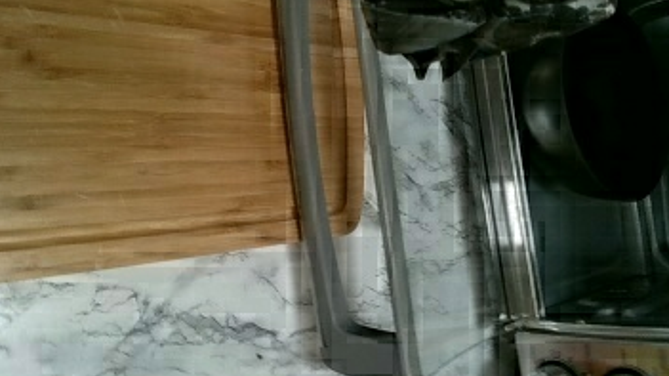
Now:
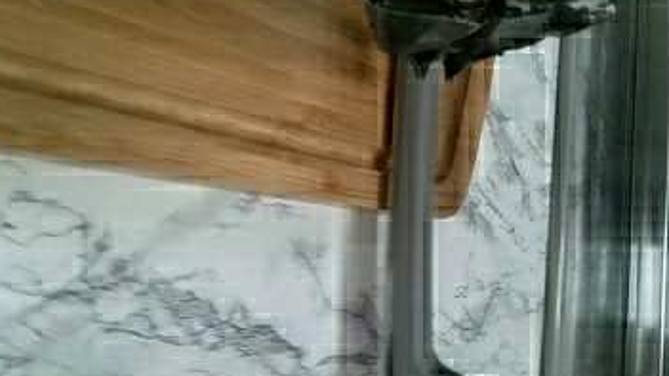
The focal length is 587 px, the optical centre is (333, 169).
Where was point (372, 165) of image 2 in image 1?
[292, 216]
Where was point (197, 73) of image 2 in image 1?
[172, 202]
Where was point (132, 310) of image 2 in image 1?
[171, 331]
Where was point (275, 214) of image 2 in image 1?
[240, 259]
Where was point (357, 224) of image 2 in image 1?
[295, 249]
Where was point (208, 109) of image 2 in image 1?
[183, 219]
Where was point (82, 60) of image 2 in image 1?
[113, 217]
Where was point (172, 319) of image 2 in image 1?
[194, 331]
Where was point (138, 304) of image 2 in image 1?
[173, 328]
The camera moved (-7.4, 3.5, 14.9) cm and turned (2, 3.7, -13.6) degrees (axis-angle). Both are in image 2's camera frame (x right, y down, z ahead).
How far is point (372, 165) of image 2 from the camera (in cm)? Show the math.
Same point in image 1: (292, 216)
Lens distortion: small
Corrected for the turn = (292, 216) rotated by (-2, -3.7, 13.6) degrees = (241, 221)
Disparity in x = 241 - 372 = -131 px
Pixels from centre = 241 - 333 = -92 px
Depth = (focal length * move right - pixels from centre * move ahead) / disparity = (587 * (-7.4) - (-92) * 14.9) / (-131) = (-4343.8 - (-1370.8)) / (-131) = -2973 / (-131) = 22.7 cm
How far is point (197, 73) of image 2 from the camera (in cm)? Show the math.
Same point in image 1: (172, 202)
Lens distortion: small
Corrected for the turn = (172, 202) rotated by (-2, -3.7, 13.6) degrees = (125, 179)
Disparity in y = 179 - 73 = 106 px
Pixels from centre = 179 - 169 = 10 px
Depth = (focal length * move down - pixels from centre * move ahead) / disparity = (587 * 3.5 - 10 * 14.9) / 106 = (2054.5 - 149) / 106 = 1905.5 / 106 = 18.0 cm
